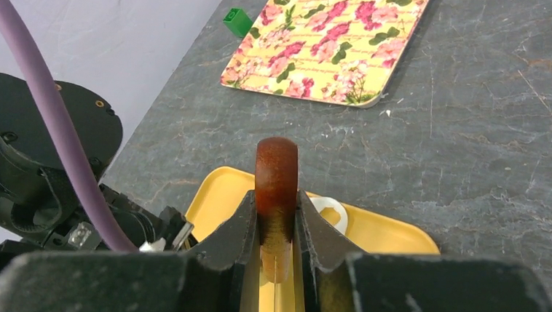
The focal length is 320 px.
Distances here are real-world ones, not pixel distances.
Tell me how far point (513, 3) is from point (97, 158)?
1.290ft

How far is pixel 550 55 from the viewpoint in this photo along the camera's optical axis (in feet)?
0.876

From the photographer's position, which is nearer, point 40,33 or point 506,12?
point 506,12

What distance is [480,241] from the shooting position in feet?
0.765

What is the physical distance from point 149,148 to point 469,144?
0.515m

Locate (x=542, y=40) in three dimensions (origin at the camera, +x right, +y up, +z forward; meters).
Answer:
(0.239, 0.104, 0.277)

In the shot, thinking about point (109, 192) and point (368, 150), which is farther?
point (368, 150)

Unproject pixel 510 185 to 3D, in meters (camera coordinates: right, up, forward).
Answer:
(0.183, -0.023, 0.239)

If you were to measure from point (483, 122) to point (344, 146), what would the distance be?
0.430ft

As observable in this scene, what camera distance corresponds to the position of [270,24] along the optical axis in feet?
1.789

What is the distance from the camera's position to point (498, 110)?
27.1 cm

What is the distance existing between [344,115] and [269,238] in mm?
273

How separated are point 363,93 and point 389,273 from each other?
34.9 centimetres

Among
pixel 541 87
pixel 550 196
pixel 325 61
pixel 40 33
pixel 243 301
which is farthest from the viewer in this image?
pixel 40 33

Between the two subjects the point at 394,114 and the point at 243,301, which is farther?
the point at 394,114

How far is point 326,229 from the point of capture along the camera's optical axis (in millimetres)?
95

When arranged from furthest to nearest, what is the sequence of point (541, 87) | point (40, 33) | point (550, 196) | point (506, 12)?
point (40, 33) > point (506, 12) > point (541, 87) > point (550, 196)

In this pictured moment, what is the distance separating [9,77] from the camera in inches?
6.19

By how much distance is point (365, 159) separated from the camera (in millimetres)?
322

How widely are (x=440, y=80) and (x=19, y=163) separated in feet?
1.127

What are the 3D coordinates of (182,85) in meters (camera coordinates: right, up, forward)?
(-0.187, 0.141, 0.634)

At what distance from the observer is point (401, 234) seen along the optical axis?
26.5 centimetres

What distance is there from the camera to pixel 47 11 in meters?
0.586
